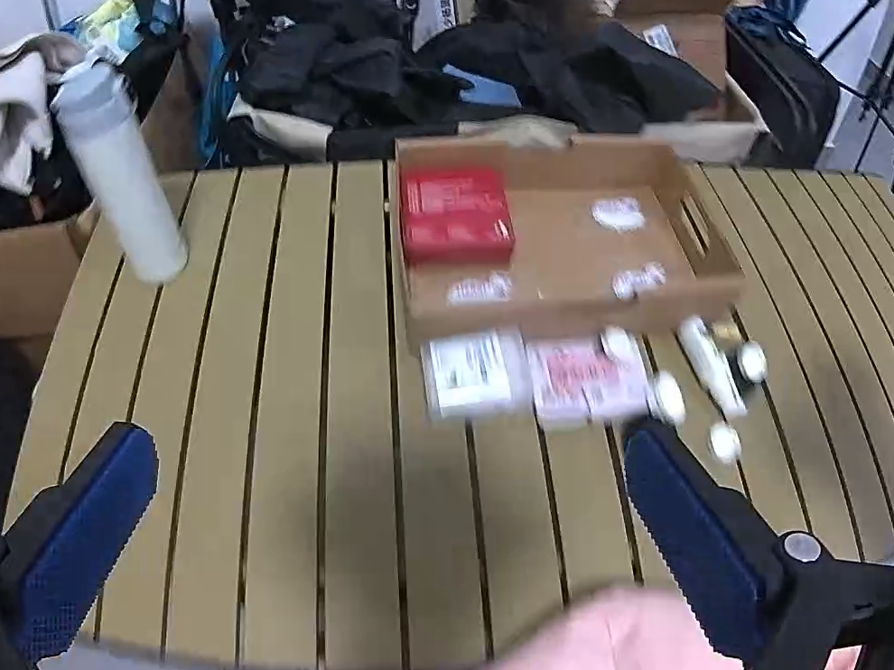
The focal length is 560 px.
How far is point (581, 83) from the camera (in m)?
0.623
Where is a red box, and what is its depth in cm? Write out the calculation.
Location: (453, 214)
Endpoints: (400, 216), (510, 215)
Size in pixels = √((510 - 400)² + (216 - 215)²) = 110 px
True size ≈ 10.5 cm
Distance = focal length · true size / size in pixels = 560 · 10.5 / 110 = 53.5 cm
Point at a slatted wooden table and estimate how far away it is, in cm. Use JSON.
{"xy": [258, 414], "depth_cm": 43.8}
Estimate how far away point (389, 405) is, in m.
0.441
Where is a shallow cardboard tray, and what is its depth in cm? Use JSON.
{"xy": [708, 233], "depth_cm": 48.5}
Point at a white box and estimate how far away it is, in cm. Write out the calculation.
Location: (473, 370)
Endpoints: (425, 381), (528, 369)
Size in pixels = √((528 - 425)² + (381 - 369)²) = 104 px
True size ≈ 7.9 cm
Distance = focal length · true size / size in pixels = 560 · 7.9 / 104 = 42.5 cm
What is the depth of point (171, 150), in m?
0.773
